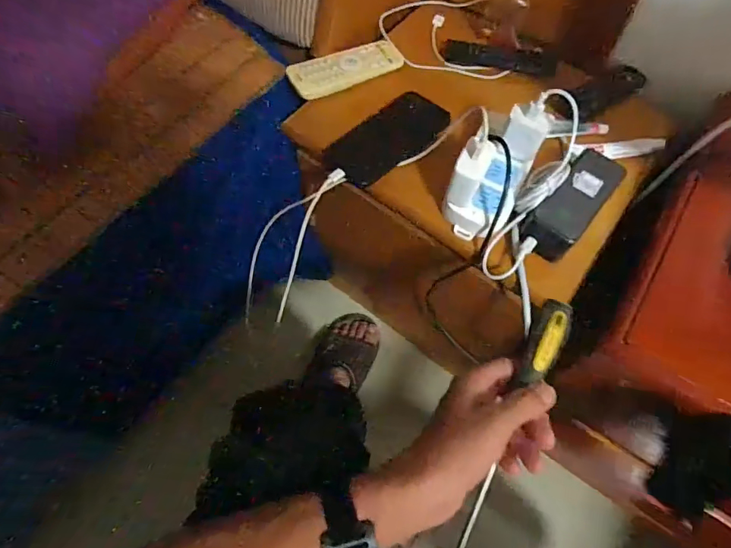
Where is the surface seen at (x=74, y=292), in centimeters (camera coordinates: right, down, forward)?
(-30.7, 2.0, 49.2)

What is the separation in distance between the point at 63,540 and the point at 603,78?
2.950 feet

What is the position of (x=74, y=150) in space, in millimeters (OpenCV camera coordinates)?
(-281, -119, 451)

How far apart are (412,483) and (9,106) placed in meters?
0.446

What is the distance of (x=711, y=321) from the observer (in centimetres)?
51.6

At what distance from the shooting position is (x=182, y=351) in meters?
0.639

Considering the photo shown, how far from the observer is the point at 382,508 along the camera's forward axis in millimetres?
306

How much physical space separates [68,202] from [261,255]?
0.296m

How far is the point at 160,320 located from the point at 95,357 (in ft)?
0.289

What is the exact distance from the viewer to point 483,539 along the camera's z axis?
821 millimetres

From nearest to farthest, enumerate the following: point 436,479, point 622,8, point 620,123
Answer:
point 436,479, point 622,8, point 620,123

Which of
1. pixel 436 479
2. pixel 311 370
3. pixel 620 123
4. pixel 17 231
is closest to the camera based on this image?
pixel 436 479

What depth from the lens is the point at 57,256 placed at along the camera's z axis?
471 millimetres

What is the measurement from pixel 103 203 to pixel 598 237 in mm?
553

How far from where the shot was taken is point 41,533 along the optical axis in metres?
0.525

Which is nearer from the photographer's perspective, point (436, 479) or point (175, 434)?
point (436, 479)

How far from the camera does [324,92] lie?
611mm

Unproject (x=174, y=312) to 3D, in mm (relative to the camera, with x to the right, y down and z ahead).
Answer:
(-251, 51, 617)

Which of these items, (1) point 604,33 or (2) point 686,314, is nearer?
(2) point 686,314

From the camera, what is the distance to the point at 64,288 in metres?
0.483

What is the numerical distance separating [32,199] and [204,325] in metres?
0.280

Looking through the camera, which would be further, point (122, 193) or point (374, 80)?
point (374, 80)

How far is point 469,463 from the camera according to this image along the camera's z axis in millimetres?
323
